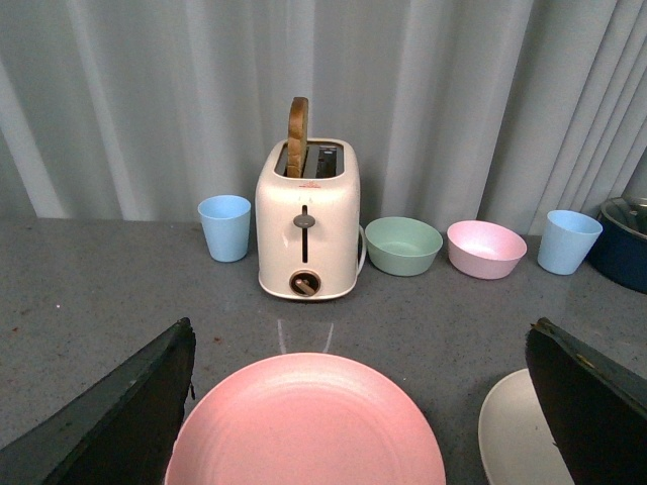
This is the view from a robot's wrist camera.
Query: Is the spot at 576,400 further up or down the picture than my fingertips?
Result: Down.
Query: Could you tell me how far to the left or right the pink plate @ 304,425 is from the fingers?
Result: Left: 2.7 centimetres.
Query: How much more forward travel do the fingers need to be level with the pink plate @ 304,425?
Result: About 17.5 centimetres.
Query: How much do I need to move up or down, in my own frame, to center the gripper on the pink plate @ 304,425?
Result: Down: 27.5 centimetres.
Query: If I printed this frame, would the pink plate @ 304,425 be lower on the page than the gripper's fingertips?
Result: Yes.
